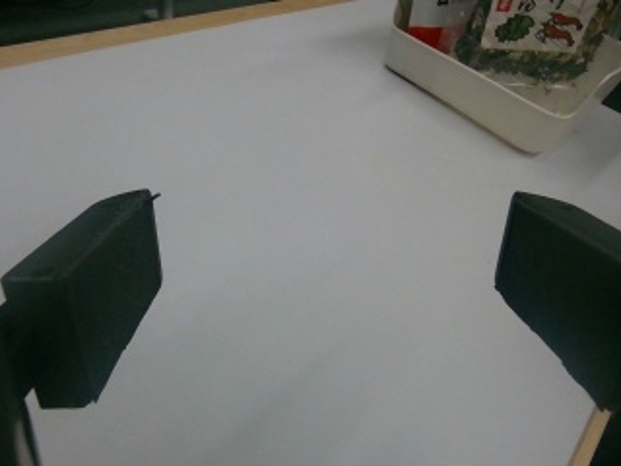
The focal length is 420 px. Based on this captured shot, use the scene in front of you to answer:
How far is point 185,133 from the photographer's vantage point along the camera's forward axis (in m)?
0.351

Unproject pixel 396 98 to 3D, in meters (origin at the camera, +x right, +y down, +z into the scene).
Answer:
(0.095, -0.149, 0.465)

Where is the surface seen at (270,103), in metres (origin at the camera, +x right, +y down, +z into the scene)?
(-0.039, -0.126, 0.408)

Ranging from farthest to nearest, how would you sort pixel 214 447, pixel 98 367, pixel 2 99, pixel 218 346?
pixel 2 99
pixel 218 346
pixel 214 447
pixel 98 367

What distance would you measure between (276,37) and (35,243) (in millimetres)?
378

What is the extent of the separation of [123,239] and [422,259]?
25.9cm

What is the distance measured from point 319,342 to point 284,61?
13.62 inches

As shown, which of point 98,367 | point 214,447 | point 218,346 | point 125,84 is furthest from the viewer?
point 125,84

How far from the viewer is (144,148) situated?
0.328 m

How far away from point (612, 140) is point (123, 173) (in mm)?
534

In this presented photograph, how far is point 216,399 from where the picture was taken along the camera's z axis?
0.210 meters

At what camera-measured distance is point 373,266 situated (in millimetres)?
293

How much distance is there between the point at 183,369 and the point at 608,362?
19.1cm

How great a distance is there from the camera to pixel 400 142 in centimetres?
40.7

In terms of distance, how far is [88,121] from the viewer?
1.106 ft

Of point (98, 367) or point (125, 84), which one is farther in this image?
point (125, 84)

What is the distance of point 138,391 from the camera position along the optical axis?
20.4cm

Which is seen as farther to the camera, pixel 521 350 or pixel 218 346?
pixel 521 350

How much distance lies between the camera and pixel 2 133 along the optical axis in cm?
30.8

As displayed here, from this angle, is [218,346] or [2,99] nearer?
[218,346]

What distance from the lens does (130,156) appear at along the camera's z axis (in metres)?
0.319

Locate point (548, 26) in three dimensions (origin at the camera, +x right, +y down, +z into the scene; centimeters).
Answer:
(24.6, -21.4, 43.7)
